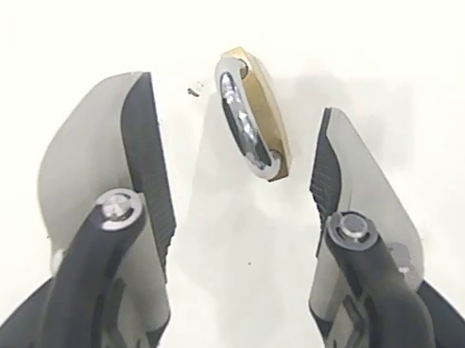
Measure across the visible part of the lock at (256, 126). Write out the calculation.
Physical size ≈ 4.6 cm
Opposite edges: (231, 50), (274, 180)
Size in pixels = √((274 − 231)² + (180 − 50)²) = 137 px
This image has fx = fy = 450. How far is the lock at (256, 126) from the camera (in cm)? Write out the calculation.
Depth = focal length × physical size ÷ size in pixels = 450 × 4.6 ÷ 137 = 15.1 cm
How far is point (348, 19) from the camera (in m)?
0.173
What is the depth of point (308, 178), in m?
0.180
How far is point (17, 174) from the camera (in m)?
0.197
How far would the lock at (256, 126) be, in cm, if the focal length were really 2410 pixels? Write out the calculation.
Depth = focal length × physical size ÷ size in pixels = 2410 × 4.6 ÷ 137 = 80.9 cm
